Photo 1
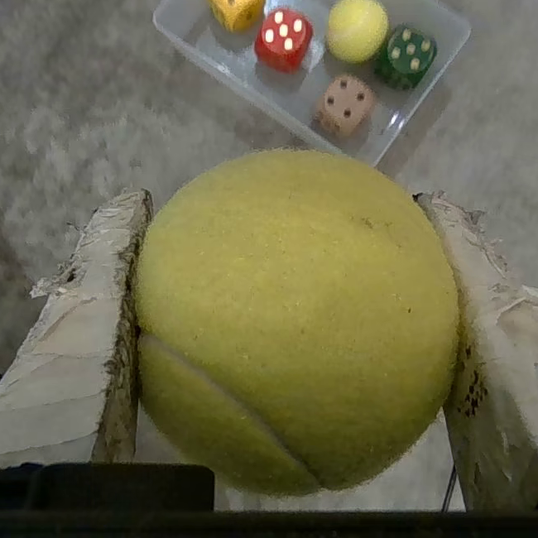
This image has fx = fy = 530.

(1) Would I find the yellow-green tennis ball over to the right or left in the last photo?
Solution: Right
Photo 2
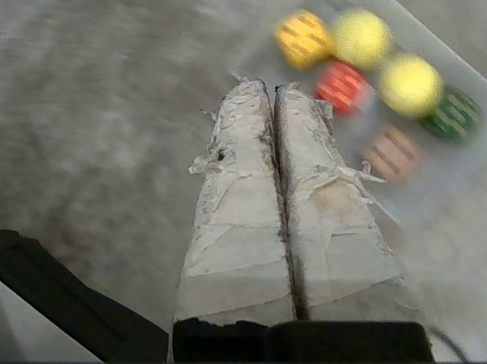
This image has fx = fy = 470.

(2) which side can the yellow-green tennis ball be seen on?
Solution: Right
